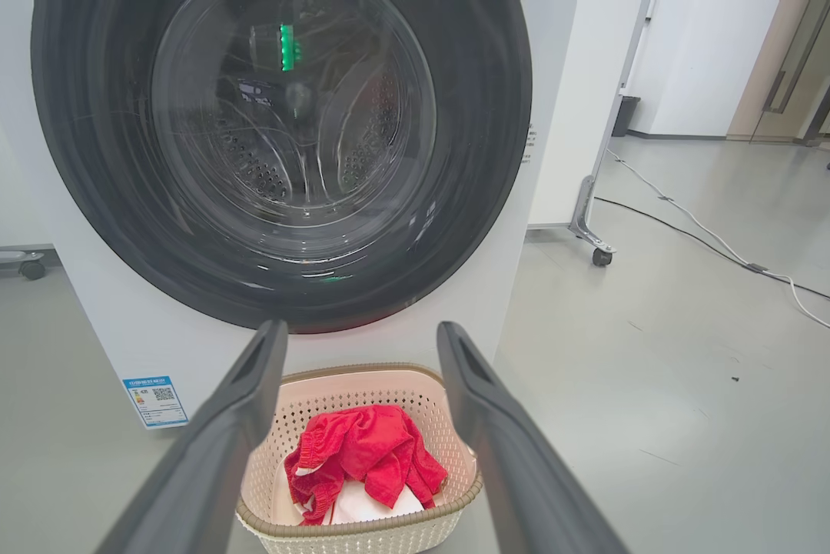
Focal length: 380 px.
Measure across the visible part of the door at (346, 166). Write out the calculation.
Real size ≈ 46.3 cm
Opposite edges: (57, 166), (519, 166)
Apparent size = 519 - 57 = 462 px
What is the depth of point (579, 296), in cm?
99.8
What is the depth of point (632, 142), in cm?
278.5
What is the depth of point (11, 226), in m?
1.015
